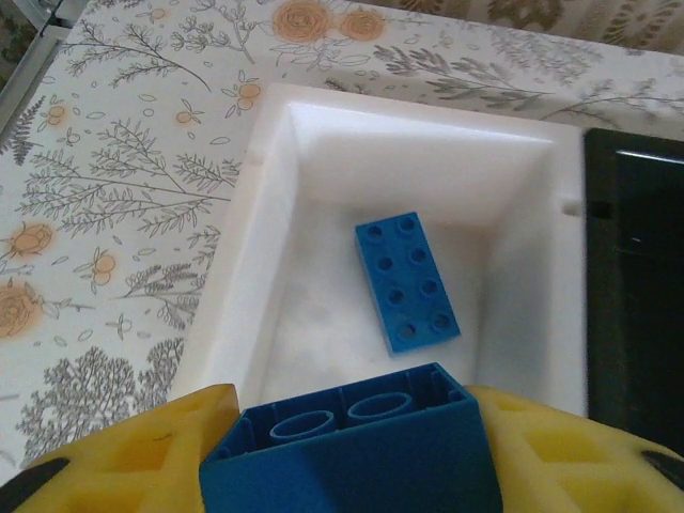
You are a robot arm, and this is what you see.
### From this vantage point, how far off is the blue brick at (354, 454), in cm?
6.6cm

### What's the z-distance of the spot at (205, 181) from the camera, in cm?
23.6cm

### Quick one: depth of the spot at (130, 441), in cm?
7.0cm

